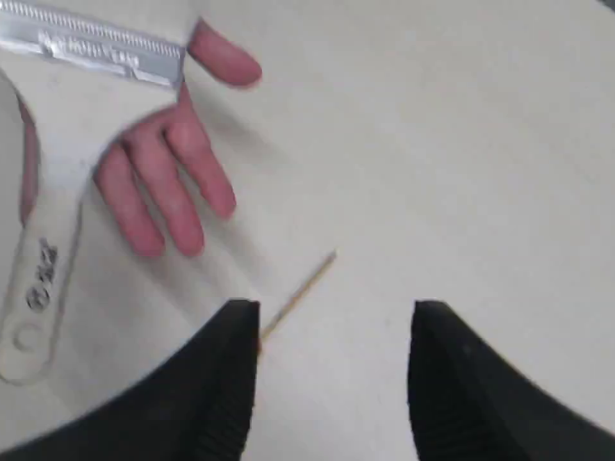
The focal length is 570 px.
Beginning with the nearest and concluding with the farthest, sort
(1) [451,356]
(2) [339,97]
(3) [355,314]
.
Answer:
(1) [451,356], (3) [355,314], (2) [339,97]

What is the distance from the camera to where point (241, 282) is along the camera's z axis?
40.4 cm

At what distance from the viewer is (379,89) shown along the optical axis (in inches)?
17.95

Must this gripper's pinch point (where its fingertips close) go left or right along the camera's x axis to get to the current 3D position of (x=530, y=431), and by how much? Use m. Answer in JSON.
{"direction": "right", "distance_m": 0.021}

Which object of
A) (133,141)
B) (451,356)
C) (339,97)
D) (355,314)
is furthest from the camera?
(339,97)

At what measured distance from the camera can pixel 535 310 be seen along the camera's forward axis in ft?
1.317

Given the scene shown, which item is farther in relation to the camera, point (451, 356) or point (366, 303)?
point (366, 303)

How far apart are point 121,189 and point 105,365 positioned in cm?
15.2

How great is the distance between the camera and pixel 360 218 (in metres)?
0.421

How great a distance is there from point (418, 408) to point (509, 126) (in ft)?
1.258

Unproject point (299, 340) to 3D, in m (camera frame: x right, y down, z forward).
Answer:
(-0.005, 0.075, 0.393)

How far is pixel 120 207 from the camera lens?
0.954 ft

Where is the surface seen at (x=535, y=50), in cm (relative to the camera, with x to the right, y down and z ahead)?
(19.1, -15.1, 47.2)

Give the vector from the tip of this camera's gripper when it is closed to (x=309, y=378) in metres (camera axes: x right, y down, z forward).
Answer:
(-0.004, 0.075, 0.264)

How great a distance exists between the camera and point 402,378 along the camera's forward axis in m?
0.386

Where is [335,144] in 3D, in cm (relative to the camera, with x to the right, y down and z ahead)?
(2.1, -6.6, 43.9)

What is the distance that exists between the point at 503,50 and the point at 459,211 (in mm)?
152

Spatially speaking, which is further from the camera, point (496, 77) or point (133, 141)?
point (496, 77)

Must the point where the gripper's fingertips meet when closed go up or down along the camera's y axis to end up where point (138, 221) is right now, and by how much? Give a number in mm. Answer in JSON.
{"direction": "up", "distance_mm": 28}

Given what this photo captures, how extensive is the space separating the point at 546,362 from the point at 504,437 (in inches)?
14.04

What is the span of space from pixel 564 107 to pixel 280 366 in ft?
0.988

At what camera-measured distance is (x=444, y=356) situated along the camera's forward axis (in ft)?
0.303

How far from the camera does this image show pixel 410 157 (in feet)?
1.436

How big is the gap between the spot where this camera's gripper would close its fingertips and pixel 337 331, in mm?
278

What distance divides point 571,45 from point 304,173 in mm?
255

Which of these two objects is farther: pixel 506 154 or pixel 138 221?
pixel 506 154

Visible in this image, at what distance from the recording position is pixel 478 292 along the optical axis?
40.5cm
